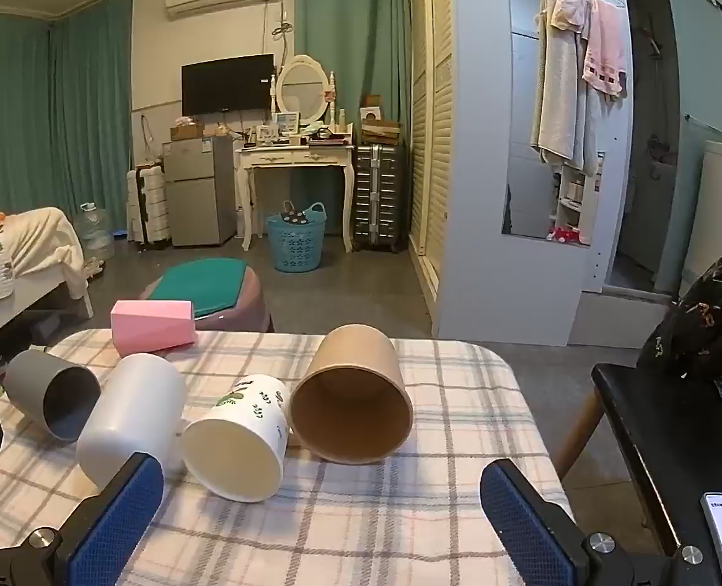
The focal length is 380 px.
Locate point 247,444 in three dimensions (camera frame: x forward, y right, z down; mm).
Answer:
(212, -69, 91)

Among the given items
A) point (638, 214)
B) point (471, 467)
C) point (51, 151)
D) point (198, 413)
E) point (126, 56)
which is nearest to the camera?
point (471, 467)

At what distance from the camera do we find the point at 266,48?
7.781 feet

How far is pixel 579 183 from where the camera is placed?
1.231 m

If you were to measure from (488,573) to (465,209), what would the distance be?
1.236m

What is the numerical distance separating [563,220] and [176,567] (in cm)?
150.0

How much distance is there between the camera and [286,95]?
2.465 meters

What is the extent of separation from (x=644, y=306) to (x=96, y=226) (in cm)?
342.6

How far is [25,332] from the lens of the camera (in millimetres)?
1313

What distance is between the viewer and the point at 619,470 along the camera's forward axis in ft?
2.817

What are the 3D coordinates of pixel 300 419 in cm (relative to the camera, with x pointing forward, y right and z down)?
(27.0, -4.4, 9.3)

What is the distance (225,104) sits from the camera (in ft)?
8.226

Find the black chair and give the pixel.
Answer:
(652,427)

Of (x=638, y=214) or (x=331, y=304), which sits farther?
(x=638, y=214)

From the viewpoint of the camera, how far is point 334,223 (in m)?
2.702

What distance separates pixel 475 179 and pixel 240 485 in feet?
4.087

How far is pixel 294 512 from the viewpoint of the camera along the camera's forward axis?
22.2cm

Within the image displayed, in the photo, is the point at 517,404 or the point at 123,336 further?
the point at 123,336
